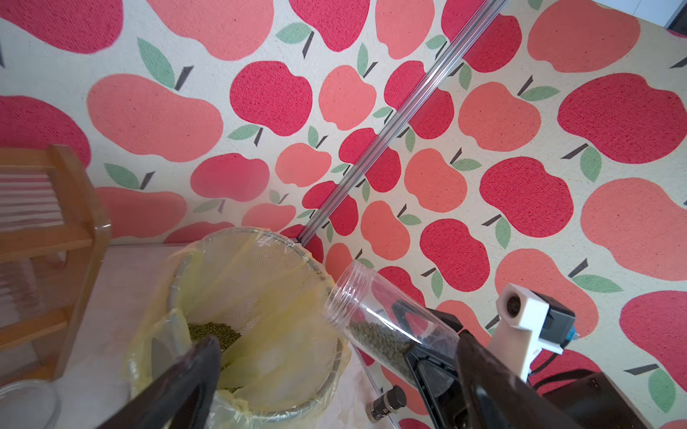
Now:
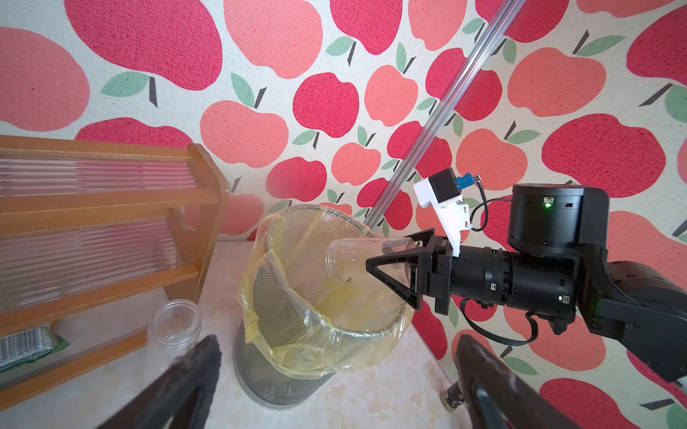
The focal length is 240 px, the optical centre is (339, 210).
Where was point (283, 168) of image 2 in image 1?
[214, 164]
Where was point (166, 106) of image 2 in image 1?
[21, 67]
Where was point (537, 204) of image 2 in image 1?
moved
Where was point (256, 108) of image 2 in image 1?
[177, 90]
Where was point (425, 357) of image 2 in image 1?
[356, 367]
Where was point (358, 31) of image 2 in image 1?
[317, 21]
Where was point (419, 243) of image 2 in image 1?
moved
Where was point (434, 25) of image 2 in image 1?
[399, 32]
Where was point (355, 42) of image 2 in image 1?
[313, 32]
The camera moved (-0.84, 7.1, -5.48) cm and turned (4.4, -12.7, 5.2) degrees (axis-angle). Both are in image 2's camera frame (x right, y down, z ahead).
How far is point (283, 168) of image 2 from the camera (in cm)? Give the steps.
Match in image 1: (214, 164)
Lens distortion: small
With the camera's turn undone = (214, 164) rotated by (-4.4, 12.7, -5.2) degrees = (274, 194)
Shift in y = 194 − 168 = 26 px
Pixels from centre = 194 − 210 = -16 px
Depth = (focal length × move down − pixels from centre × move ahead) / shift = (240 × 7.1 − (-16) × (-5.48)) / 26 = (1704 − 87.68) / 26 = 1616.32 / 26 = 62.2 cm
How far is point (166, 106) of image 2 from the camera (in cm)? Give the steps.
Match in image 1: (21, 67)
Lens distortion: small, but non-square pixels can throw off triangulation
Depth by eye ≈ 42.4 cm
